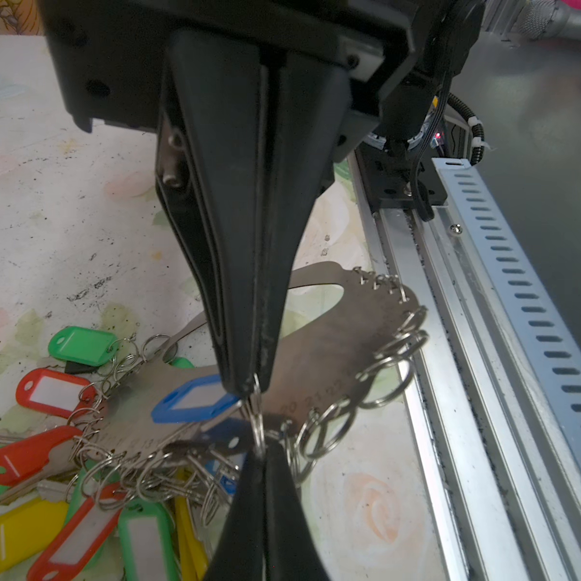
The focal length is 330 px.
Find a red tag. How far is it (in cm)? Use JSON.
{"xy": [47, 390], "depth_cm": 19.2}
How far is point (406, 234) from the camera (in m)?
0.282
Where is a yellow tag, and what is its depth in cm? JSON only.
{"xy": [18, 535], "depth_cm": 15.4}
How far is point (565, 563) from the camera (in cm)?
16.2
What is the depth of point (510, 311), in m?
0.239
